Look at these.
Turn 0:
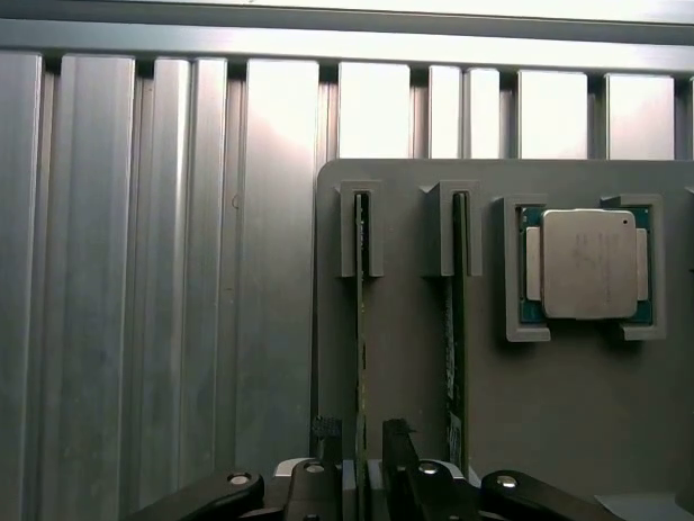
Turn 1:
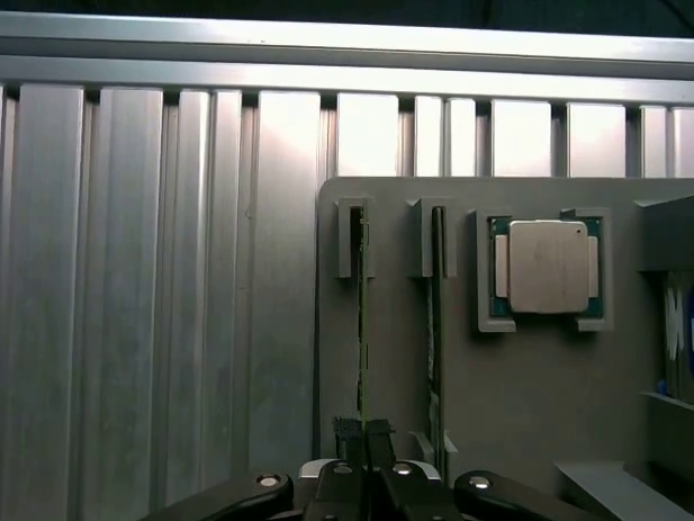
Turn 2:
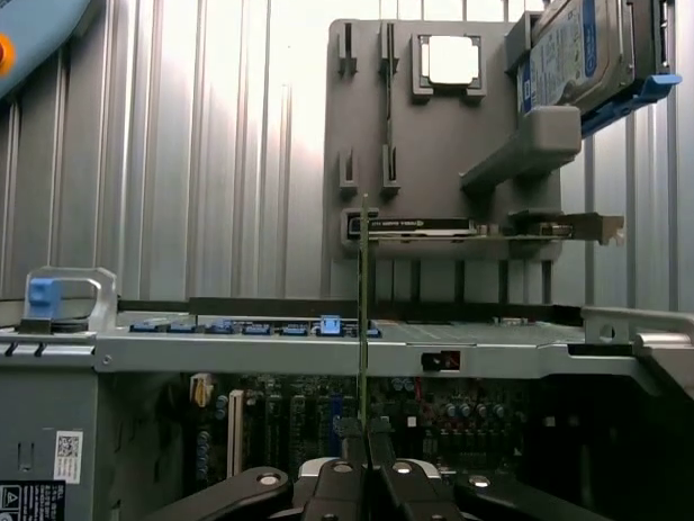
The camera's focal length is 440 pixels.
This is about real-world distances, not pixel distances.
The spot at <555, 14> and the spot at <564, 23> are 2 cm apart.
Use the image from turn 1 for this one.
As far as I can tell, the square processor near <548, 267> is 20 cm from the camera.
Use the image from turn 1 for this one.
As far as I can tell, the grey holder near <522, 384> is 21 cm from the camera.
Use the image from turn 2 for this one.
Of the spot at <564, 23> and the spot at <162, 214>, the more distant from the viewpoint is the spot at <162, 214>.
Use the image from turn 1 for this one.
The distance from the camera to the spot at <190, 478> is 21 cm.
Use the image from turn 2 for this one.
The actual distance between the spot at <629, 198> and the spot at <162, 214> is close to 42 cm.
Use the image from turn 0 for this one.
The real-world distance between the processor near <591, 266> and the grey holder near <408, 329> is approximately 7 cm.
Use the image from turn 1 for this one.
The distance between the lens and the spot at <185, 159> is 22 cm.
